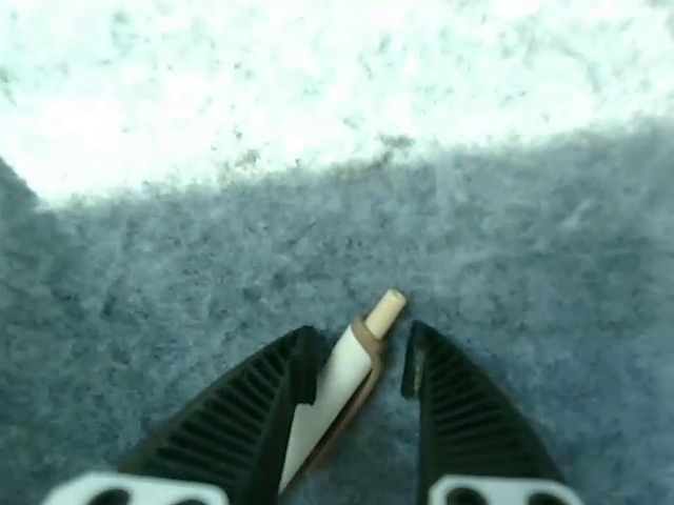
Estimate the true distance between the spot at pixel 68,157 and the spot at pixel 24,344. 5.6 cm
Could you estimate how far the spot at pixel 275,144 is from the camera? 10.7 cm
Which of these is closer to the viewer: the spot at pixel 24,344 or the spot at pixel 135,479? The spot at pixel 135,479
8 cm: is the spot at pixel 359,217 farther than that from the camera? Yes
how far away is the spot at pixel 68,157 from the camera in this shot 11.2 cm
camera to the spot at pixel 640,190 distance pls 10.4 cm
